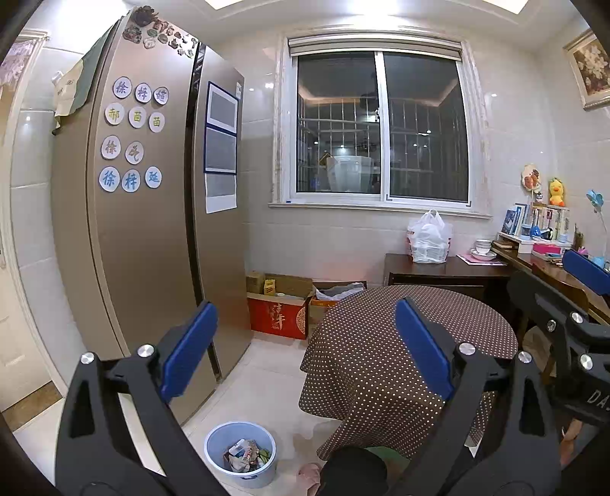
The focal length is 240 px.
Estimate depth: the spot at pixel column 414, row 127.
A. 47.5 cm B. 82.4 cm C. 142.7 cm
C.
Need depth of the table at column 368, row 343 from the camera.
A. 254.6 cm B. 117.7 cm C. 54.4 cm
C.
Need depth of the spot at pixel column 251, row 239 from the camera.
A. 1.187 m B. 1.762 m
B.
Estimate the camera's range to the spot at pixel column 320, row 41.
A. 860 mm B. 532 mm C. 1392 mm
C.
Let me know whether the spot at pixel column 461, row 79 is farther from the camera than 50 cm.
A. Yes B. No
A.
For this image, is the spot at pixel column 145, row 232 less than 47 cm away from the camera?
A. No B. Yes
A.
